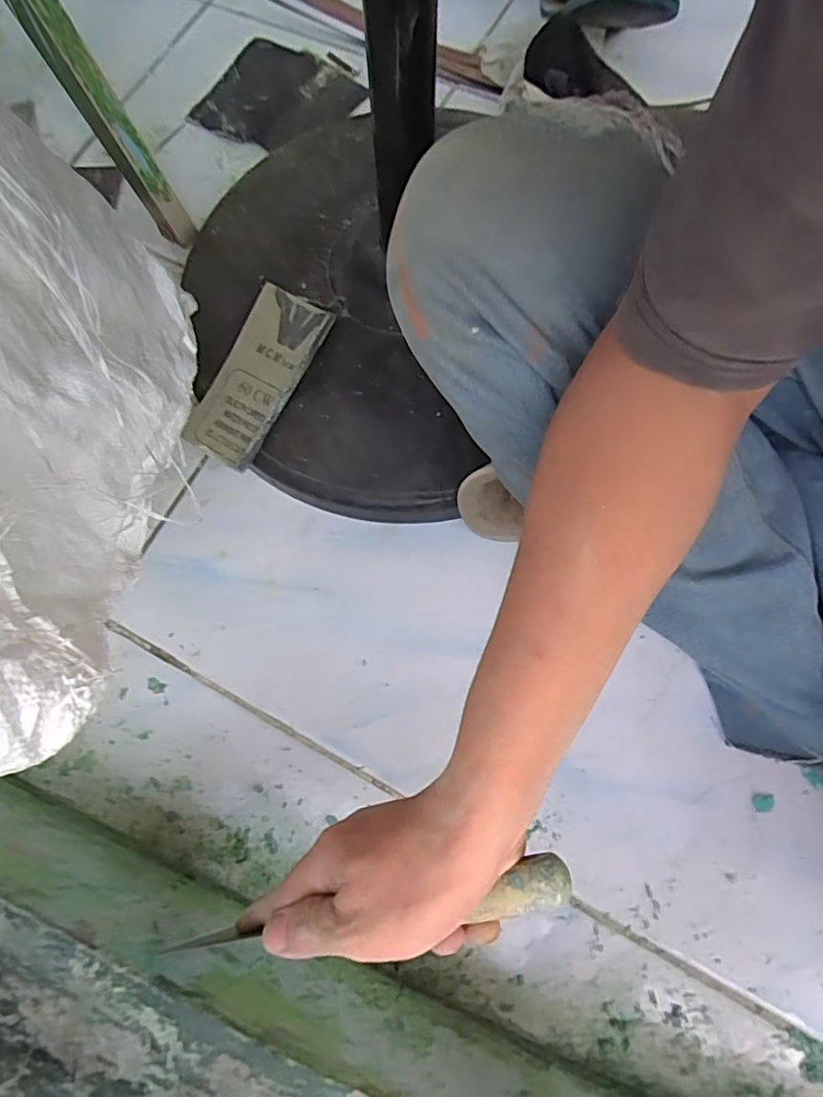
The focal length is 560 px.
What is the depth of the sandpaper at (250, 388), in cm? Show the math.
Edges: (302, 297), (212, 457)
Physical size ~ 14.1 cm
Size in the image = sqrt((302 - 212)**2 + (457 - 297)**2) = 184 px
Distance from the camera = focal length * physical size / size in the image = 560 * 14.1 / 184 = 42.9 cm
